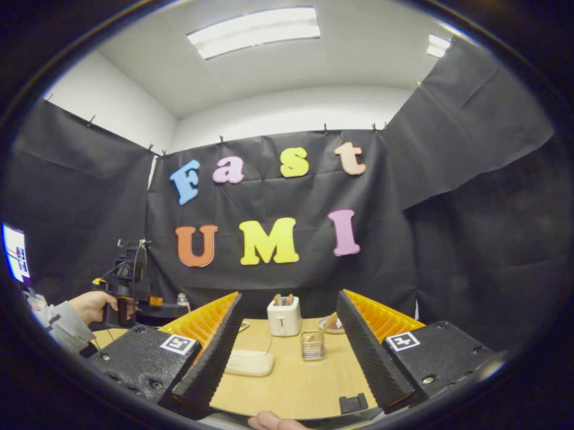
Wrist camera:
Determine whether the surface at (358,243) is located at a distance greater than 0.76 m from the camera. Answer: Yep
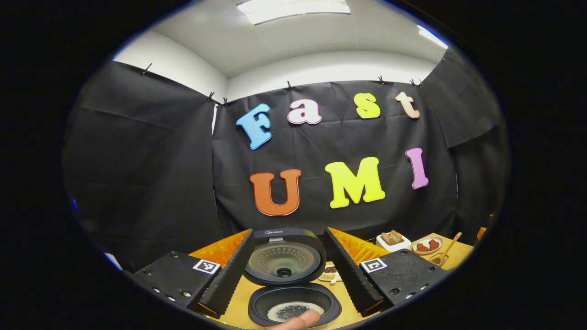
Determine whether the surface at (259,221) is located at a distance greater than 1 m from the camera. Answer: Nope
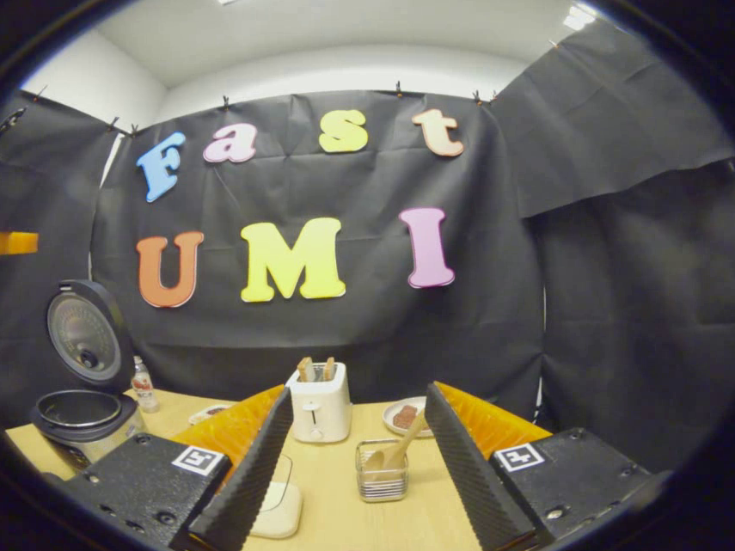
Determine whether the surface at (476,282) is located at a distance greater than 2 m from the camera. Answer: Nope
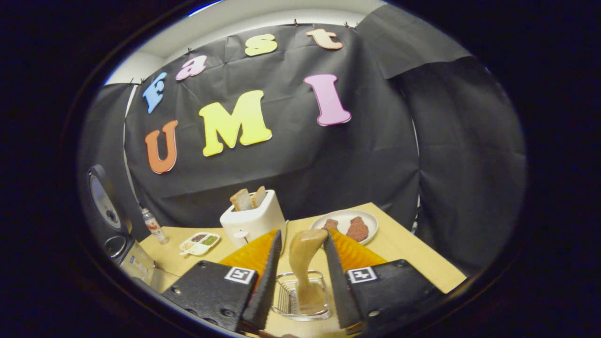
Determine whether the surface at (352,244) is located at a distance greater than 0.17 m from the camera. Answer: Nope
